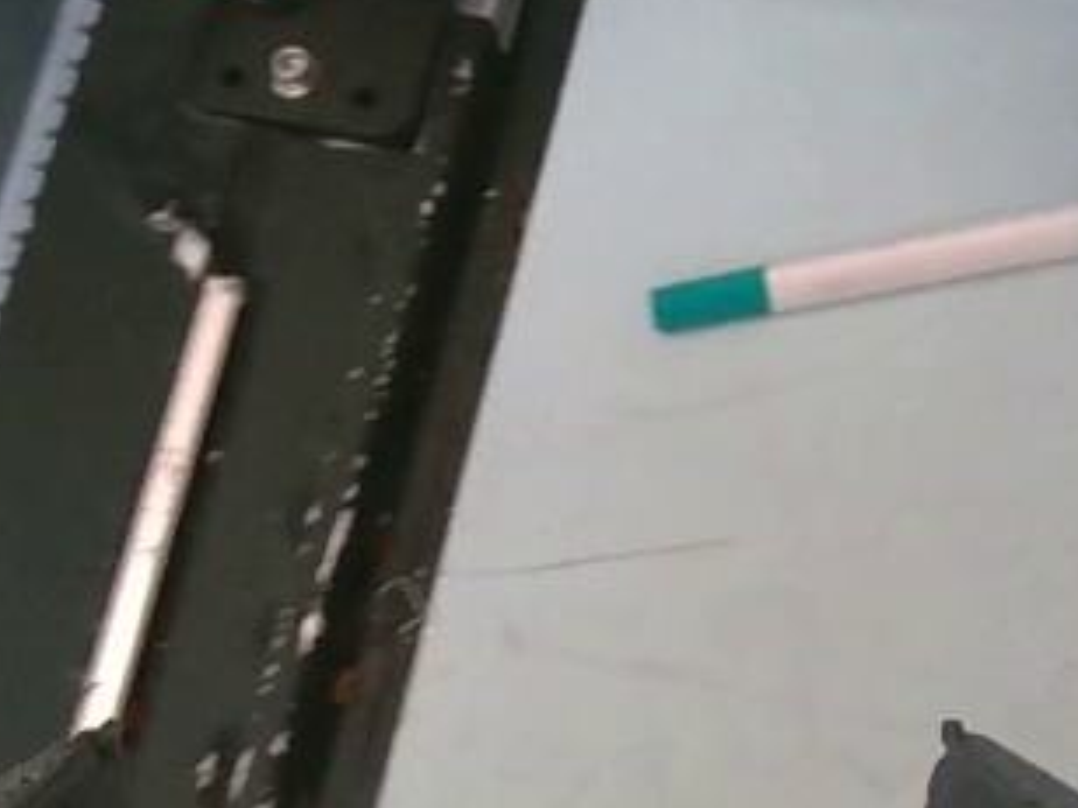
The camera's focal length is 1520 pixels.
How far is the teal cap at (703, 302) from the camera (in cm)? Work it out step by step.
Actual size ≈ 2.8 cm
Edge pixels: (656, 312), (766, 290)
Size in pixels = √((766 − 656)² + (312 − 290)²) = 112 px
Depth = focal length × actual size / size in pixels = 1520 × 2.8 / 112 = 38.0 cm
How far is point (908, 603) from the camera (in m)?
0.373
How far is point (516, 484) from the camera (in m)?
0.397
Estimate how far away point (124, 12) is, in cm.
43.8
